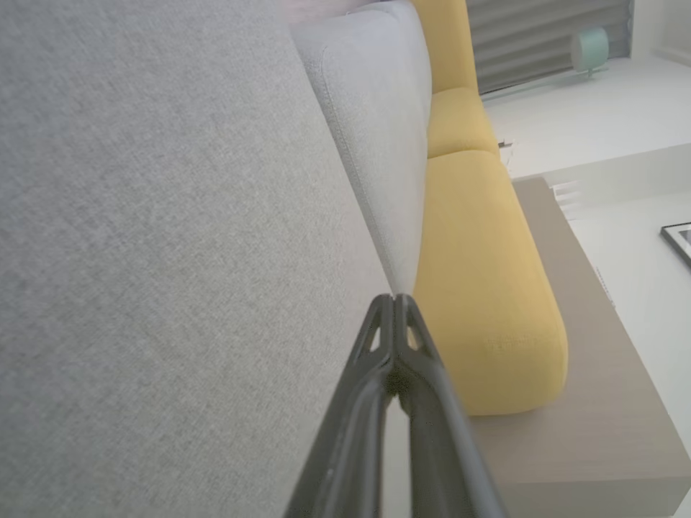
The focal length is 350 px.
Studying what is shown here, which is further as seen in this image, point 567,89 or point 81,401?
point 567,89

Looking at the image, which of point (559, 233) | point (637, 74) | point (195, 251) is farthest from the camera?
point (637, 74)

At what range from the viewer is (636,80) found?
2.42 meters

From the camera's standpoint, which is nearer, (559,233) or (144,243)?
(144,243)

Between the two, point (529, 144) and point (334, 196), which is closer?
point (334, 196)

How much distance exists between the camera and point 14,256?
119 mm

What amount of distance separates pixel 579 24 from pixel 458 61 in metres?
1.49

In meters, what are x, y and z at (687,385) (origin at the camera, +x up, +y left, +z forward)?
(-0.410, -1.100, 0.957)

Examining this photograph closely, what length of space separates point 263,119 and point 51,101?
140mm

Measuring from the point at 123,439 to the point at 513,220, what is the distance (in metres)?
1.12

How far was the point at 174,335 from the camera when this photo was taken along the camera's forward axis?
6.45 inches

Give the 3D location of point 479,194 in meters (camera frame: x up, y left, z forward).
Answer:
(0.230, -0.475, 1.208)

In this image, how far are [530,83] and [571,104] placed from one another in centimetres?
91.8

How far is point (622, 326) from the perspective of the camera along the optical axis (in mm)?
943

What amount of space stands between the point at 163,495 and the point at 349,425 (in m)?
0.13

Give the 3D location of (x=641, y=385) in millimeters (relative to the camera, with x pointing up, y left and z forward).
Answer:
(-330, -769, 798)

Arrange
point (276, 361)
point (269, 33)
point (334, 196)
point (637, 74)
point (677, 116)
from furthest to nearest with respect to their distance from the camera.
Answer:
point (637, 74), point (677, 116), point (334, 196), point (269, 33), point (276, 361)

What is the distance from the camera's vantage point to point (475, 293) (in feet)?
2.72

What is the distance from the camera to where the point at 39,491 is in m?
0.11

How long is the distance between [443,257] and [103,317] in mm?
926

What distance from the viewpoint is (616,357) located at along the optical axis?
88.2 centimetres

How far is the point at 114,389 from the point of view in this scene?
5.48 inches

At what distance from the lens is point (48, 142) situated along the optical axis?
13.3 cm
